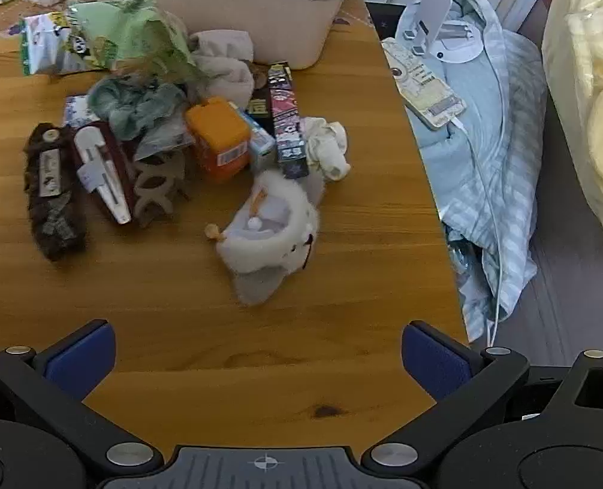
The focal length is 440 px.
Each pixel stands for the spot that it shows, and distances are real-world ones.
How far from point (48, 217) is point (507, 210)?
582mm

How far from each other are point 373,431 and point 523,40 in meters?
0.648

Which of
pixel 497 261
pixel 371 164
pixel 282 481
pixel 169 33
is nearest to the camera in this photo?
pixel 282 481

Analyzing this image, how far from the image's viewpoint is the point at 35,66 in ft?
1.252

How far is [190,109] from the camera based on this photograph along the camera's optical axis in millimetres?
353

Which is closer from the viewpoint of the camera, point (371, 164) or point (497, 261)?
point (371, 164)

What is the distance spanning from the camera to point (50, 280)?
35.2cm

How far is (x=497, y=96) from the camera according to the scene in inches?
22.62

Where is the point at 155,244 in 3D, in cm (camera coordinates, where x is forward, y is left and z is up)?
(38.3, 13.0, -0.1)

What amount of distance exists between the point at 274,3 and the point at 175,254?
0.855 ft

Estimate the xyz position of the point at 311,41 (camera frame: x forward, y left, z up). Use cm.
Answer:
(44.0, -1.3, 21.5)

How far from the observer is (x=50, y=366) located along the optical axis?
3.35 inches

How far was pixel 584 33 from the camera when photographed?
339 millimetres

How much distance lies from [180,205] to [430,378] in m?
0.331

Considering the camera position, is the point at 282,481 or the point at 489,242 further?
the point at 489,242

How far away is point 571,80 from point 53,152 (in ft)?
1.735

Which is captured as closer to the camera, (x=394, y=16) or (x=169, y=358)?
(x=169, y=358)

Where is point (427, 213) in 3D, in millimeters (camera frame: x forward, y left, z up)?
(445, -130, 31)

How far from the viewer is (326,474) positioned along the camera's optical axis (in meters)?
0.055

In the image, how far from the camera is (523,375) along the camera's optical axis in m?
0.081

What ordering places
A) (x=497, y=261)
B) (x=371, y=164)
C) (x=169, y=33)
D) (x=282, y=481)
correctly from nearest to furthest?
1. (x=282, y=481)
2. (x=169, y=33)
3. (x=371, y=164)
4. (x=497, y=261)

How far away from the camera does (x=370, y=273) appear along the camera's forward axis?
41.0cm

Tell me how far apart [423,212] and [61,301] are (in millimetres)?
357
